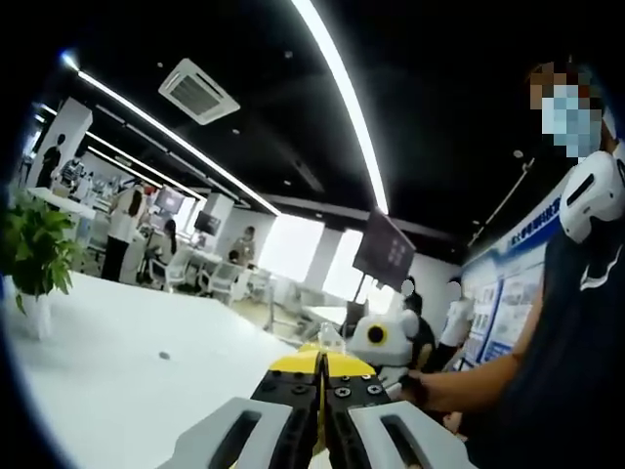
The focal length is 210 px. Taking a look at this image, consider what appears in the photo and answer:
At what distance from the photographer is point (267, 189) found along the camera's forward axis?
15.113ft

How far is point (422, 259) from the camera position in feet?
15.20

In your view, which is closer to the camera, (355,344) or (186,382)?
(355,344)

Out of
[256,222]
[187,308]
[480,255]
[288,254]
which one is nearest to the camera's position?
[187,308]

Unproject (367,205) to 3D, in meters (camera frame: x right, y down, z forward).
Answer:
(0.874, -0.988, 3.931)

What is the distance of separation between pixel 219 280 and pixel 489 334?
3.82 metres

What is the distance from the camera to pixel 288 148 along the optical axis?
2715 millimetres

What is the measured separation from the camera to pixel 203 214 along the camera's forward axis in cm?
319.6

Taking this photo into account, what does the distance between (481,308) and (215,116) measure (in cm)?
430.2

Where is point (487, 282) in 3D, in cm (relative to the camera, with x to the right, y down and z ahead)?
(245.4, 40.0, 235.0)

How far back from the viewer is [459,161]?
1803 millimetres

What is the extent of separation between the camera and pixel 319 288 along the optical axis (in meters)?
4.94

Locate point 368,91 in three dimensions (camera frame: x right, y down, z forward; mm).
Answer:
(407, -1474, 1386)

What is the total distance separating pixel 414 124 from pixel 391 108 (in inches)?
11.50

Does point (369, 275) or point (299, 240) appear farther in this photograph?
point (299, 240)

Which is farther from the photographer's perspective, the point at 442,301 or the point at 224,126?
the point at 442,301

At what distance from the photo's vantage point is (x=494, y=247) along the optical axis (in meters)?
2.44

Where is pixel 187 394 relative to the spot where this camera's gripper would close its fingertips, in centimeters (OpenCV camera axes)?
(-33.8, 29.5, 22.1)

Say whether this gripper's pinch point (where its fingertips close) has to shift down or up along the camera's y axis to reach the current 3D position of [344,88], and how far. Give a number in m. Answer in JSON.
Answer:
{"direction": "up", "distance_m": 1.335}

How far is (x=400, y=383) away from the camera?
0.692 ft

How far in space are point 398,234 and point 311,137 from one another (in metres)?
1.90

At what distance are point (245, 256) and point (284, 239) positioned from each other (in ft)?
7.43

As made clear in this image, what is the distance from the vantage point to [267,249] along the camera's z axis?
18.284 ft

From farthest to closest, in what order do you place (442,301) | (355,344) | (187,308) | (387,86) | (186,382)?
1. (442,301)
2. (387,86)
3. (187,308)
4. (186,382)
5. (355,344)

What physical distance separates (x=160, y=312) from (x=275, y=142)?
2693mm

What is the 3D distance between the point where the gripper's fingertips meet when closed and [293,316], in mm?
4617

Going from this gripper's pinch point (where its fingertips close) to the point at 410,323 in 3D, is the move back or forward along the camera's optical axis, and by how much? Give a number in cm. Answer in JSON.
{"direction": "forward", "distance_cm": 11.2}
